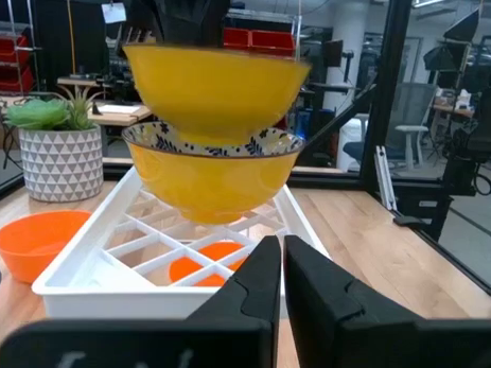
fingertip distance (the orange bowl located at (x=31, y=240)): 17.0 inches
the patterned bowl located at (x=214, y=180) distance from lens: 7.4 inches
the patterned bowl located at (x=214, y=180) lateral displacement: Left: 1.2 inches
